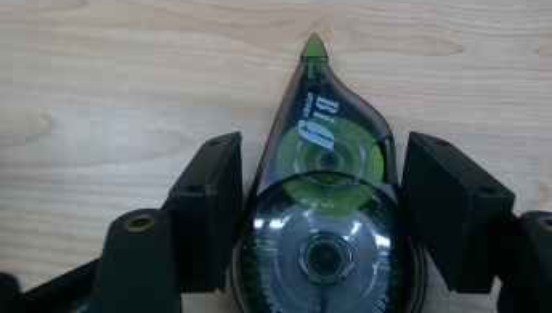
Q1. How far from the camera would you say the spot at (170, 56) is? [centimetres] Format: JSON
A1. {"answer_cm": 13.9}

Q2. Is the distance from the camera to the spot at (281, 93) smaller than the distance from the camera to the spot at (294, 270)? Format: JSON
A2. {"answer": false}

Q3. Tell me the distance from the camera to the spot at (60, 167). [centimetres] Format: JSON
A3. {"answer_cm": 11.8}

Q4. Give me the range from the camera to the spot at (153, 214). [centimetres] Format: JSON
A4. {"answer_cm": 6.8}

